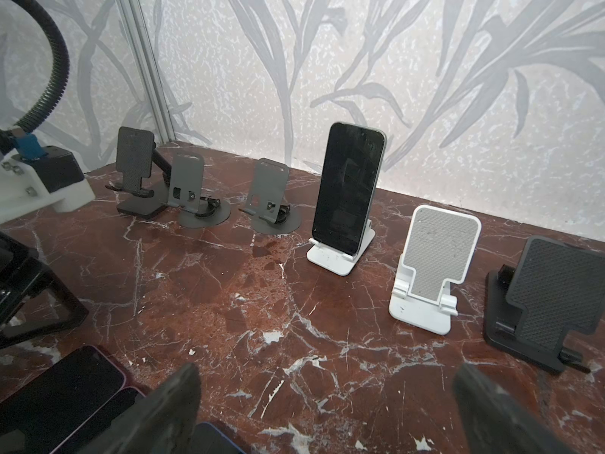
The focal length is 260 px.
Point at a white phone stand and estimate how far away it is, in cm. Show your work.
Pixel: (435, 259)
Edges: (417, 326), (449, 210)
Span in the image = sqrt((449 - 417)^2 + (326 - 210)^2) = 120 px
Actual span ≈ 12.2 cm
Distance from the camera = focal length * actual span / span in the image = 260 * 12.2 / 120 = 26.4 cm
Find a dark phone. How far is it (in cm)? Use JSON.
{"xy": [51, 405], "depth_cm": 20.8}
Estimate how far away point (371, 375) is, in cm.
24.3
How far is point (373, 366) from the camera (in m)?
0.250
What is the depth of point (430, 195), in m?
0.543
